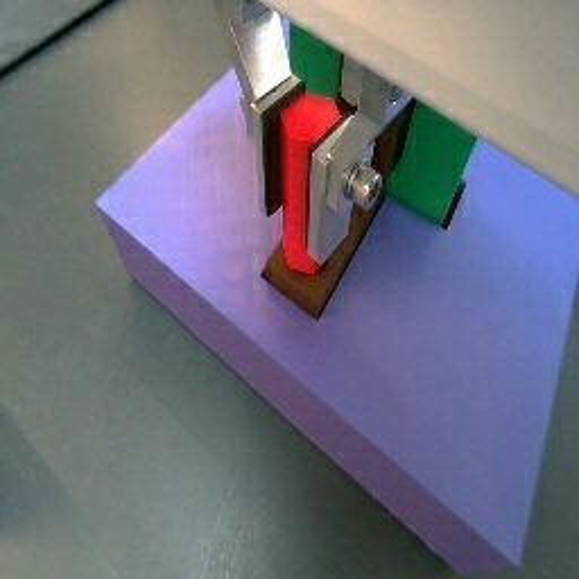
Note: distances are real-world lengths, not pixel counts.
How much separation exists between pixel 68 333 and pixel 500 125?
0.240m

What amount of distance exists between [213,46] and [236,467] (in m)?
0.311

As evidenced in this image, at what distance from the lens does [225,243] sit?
0.604 ft

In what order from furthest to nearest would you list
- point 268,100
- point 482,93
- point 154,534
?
point 154,534, point 268,100, point 482,93

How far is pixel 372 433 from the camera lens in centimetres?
14.4

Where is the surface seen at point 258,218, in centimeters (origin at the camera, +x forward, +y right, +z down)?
(19.1, -1.3, -2.9)

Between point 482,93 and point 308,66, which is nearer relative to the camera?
point 482,93

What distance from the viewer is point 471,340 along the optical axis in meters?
0.161

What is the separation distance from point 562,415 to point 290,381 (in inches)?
6.52

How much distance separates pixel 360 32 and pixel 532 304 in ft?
0.489

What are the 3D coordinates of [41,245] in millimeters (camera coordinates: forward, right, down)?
(251, -173, -24)

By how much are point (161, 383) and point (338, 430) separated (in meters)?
0.109

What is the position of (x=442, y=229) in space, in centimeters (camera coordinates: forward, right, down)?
(18.9, 8.6, -2.4)

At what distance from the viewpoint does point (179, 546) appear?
173 millimetres

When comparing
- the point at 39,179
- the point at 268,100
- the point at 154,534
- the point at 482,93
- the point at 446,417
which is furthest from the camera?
the point at 39,179

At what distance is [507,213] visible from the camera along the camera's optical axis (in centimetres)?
19.3

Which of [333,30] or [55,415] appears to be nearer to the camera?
[333,30]

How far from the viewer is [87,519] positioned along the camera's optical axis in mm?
178

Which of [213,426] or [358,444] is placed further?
[213,426]

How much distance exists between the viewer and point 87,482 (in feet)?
0.608

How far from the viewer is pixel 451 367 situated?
15.6 centimetres

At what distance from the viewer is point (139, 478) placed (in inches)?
7.35

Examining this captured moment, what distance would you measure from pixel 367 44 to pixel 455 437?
0.121 m
